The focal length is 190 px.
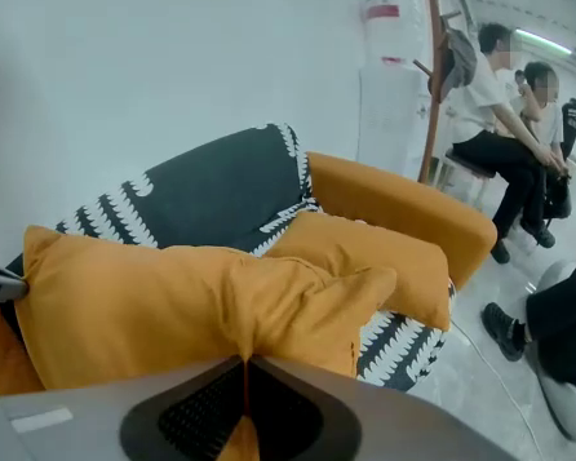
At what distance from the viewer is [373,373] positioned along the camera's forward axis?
0.283 m

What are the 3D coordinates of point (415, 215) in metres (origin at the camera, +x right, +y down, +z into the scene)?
(0.308, -0.044, 0.452)

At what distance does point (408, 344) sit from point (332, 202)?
1.474ft

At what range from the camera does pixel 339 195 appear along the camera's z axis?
610 mm

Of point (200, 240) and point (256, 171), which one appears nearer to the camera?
point (200, 240)

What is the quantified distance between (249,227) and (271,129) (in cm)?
31.3

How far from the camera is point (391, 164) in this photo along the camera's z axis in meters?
0.961

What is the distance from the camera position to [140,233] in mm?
384

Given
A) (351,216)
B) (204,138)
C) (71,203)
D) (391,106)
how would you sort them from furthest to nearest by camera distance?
1. (391,106)
2. (351,216)
3. (204,138)
4. (71,203)

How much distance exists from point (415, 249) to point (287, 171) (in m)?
0.432

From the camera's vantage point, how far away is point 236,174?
0.529 meters

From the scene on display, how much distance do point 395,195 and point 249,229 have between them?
406 millimetres

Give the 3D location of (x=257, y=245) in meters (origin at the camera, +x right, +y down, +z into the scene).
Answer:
(-0.085, 0.043, 0.545)

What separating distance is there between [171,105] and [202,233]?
0.342 m

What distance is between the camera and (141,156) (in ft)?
1.300

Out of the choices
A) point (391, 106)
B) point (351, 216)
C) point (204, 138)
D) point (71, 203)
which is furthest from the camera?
point (391, 106)

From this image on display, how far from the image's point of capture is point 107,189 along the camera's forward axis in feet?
1.178

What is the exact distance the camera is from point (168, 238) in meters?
0.430

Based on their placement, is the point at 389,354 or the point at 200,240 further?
the point at 200,240

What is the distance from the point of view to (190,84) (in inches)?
16.16

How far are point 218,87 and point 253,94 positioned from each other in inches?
4.54

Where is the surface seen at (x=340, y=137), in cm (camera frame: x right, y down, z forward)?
(25.4, -44.1, 91.5)

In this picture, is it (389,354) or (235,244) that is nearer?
(389,354)
